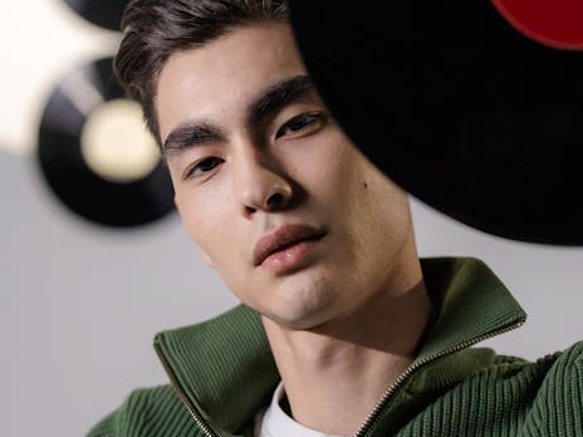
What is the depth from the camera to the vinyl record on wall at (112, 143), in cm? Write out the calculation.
Edge pixels: (71, 71), (149, 227)
Actual span across the line of sight ≈ 25.8 cm
Span in pixels = √((149 − 71)² + (227 − 71)²) = 174 px
Focal length ≈ 1300 px
Depth = focal length × actual span ÷ span in pixels = 1300 × 25.8 ÷ 174 = 192.8 cm
